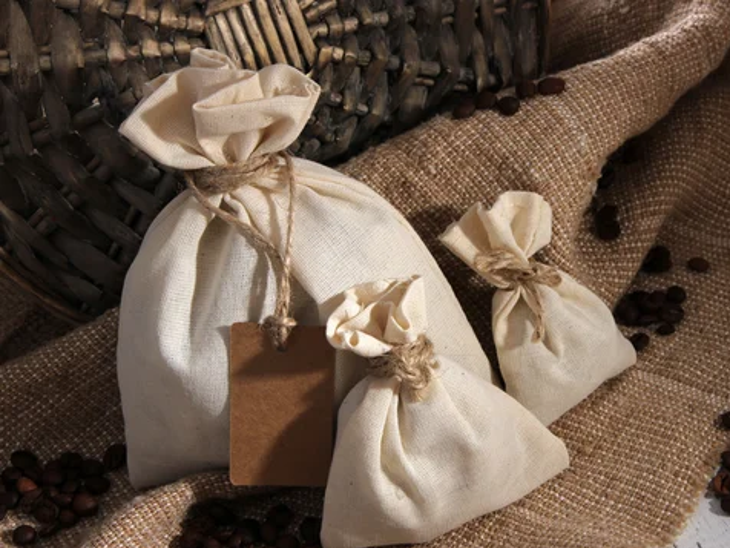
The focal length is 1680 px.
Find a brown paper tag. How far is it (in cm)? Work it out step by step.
Location: (281, 407)
Endpoints: (281, 485), (292, 330)
Span in the image = sqrt((292 - 281)^2 + (485 - 330)^2) = 155 px
True span ≈ 6.7 cm
Distance from the camera = focal length * true span / span in the image = 1680 * 6.7 / 155 = 72.6 cm
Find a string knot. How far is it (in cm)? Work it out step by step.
Location: (519, 280)
Endpoints: (483, 252), (545, 323)
Span in the image = sqrt((545 - 483)^2 + (323 - 252)^2) = 94 px
True span ≈ 4.2 cm
Distance from the camera = focal length * true span / span in the image = 1680 * 4.2 / 94 = 75.1 cm
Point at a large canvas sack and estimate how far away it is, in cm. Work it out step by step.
Location: (229, 264)
Endpoints: (180, 476), (299, 74)
Span in the image = sqrt((299 - 180)^2 + (476 - 74)^2) = 419 px
True span ≈ 18.0 cm
Distance from the camera = focal length * true span / span in the image = 1680 * 18.0 / 419 = 72.2 cm
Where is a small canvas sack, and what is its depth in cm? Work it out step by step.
Location: (539, 309)
Endpoints: (483, 207), (582, 398)
Span in the image = sqrt((582 - 483)^2 + (398 - 207)^2) = 215 px
True span ≈ 9.8 cm
Distance from the camera = focal length * true span / span in the image = 1680 * 9.8 / 215 = 76.6 cm
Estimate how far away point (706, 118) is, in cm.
90.9
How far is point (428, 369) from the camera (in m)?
0.702
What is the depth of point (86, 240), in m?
0.801
